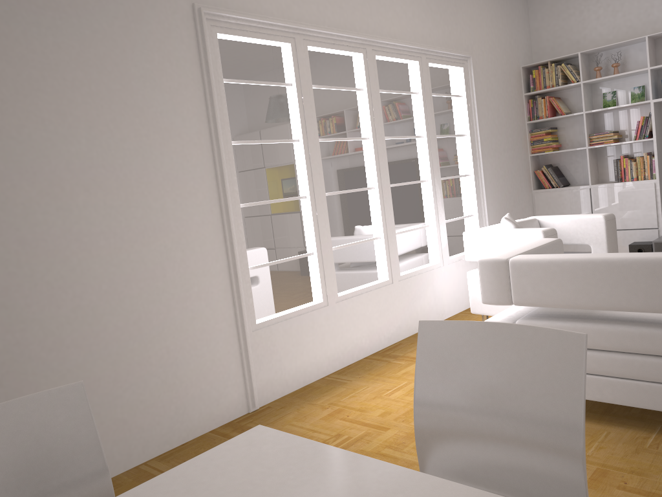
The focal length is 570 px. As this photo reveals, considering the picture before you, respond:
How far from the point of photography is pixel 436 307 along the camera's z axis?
207 inches

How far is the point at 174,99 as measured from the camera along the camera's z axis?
10.8 ft

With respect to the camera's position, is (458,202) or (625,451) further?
(458,202)

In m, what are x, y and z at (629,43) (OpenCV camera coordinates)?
(3.17, -2.05, 6.09)

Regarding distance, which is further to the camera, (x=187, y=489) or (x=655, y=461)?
(x=655, y=461)

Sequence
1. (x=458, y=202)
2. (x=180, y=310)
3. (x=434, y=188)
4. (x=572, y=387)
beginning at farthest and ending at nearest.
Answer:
(x=458, y=202) → (x=434, y=188) → (x=180, y=310) → (x=572, y=387)

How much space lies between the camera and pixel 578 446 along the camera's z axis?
52.3 inches

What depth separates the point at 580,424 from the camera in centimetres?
133

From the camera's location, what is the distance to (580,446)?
1326 millimetres

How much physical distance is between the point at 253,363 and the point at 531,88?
4876 mm

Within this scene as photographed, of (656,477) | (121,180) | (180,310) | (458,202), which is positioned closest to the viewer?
(656,477)

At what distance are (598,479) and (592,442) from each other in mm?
344

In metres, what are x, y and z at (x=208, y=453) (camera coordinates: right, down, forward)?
(-0.31, 0.54, 1.43)

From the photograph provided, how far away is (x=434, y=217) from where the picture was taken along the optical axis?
530 centimetres

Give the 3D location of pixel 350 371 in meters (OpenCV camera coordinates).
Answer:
(0.14, 0.98, 4.19)

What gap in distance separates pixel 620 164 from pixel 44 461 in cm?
633

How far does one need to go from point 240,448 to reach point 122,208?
77.2 inches

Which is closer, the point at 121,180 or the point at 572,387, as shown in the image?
the point at 572,387

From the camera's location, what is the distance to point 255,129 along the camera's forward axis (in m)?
3.80

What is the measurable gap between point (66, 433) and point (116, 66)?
2.19 m

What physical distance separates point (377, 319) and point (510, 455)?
3.14 metres

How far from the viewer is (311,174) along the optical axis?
13.5 feet

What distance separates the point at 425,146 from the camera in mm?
5253
